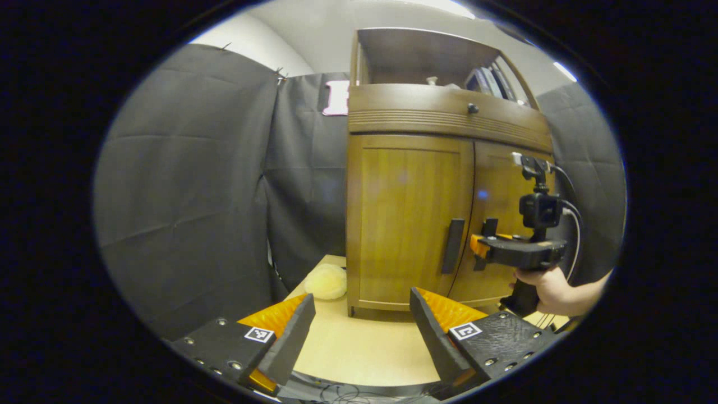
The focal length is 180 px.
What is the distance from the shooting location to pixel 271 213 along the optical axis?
3.329 ft

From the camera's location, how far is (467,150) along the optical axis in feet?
1.112

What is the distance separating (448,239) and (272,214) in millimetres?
974

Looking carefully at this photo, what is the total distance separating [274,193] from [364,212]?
797 mm

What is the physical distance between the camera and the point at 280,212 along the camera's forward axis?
3.321 feet

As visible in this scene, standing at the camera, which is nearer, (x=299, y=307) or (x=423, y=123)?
(x=299, y=307)

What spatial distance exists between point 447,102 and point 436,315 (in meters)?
0.453

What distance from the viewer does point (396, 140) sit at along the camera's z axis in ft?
1.195

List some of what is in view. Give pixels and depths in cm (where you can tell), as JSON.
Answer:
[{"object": "black cloth wall", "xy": [185, 185]}, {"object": "pale fluffy ball", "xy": [326, 281]}, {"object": "tabletop", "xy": [364, 350]}, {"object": "shoe cabinet", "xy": [426, 185]}, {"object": "small dark knob", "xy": [473, 108], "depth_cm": 30.0}]

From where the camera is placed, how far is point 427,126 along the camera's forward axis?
0.341 meters

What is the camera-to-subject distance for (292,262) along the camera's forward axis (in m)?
1.059

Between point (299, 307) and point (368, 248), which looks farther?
point (368, 248)

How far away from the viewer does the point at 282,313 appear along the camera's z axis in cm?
9.3

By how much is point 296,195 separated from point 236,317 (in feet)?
2.936

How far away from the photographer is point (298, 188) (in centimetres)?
102.3

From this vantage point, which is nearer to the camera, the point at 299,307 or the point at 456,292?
the point at 299,307

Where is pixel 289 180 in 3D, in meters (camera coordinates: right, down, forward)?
(-0.407, -0.163, 1.009)

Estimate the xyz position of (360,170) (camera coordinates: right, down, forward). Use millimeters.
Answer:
(5, -86, 389)
